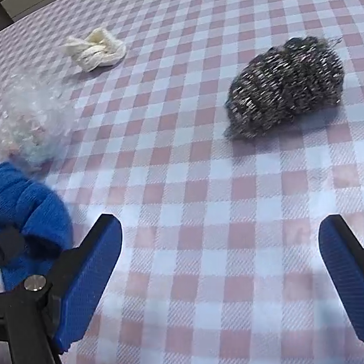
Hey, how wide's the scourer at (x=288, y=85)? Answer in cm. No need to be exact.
4
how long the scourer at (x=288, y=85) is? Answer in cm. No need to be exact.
7
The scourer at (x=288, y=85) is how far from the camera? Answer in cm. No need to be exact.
16
